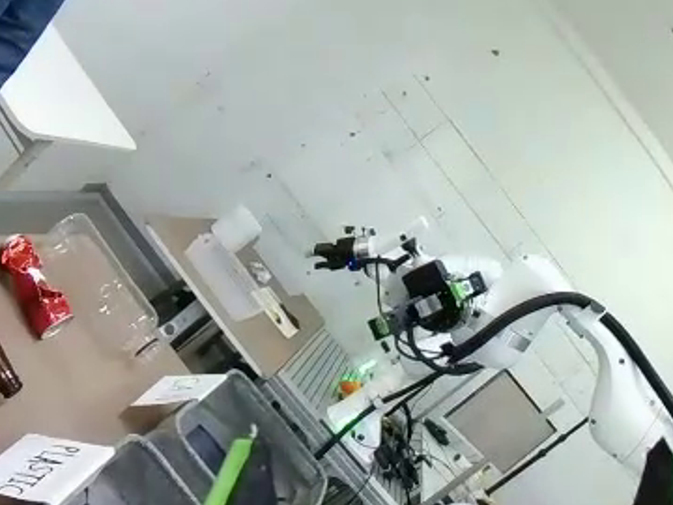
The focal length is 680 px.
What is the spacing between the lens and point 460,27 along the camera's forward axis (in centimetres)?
314.2

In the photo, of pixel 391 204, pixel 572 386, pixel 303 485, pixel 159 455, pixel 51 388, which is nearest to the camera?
pixel 159 455

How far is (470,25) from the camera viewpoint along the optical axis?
3.137 metres

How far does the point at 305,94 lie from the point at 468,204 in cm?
94.4

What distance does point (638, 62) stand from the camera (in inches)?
108.85

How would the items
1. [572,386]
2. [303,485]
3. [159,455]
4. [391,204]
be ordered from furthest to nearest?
[391,204] > [572,386] > [303,485] > [159,455]

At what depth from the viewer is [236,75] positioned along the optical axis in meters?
3.268

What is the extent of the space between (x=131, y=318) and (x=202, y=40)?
2.151 metres

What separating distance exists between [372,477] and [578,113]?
79.86 inches

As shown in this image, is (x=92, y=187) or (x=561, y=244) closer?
(x=561, y=244)

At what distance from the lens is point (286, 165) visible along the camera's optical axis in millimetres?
3252

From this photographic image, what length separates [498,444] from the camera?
243.9cm

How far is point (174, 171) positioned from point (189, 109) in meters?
0.317

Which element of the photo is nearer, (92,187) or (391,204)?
(391,204)

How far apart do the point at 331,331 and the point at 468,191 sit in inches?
35.93

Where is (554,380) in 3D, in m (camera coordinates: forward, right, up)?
(2.869, 0.964, -0.567)

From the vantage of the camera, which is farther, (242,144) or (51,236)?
(242,144)

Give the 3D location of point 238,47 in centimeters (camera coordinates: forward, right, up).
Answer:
(323.5, -49.5, 100.9)

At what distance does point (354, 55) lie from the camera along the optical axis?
3.197 meters

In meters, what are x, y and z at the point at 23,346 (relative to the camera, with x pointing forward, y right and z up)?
(0.745, -0.375, -0.106)

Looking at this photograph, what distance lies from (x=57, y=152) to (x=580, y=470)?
9.431 ft

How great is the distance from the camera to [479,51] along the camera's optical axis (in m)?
3.131

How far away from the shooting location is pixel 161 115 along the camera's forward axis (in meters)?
3.293
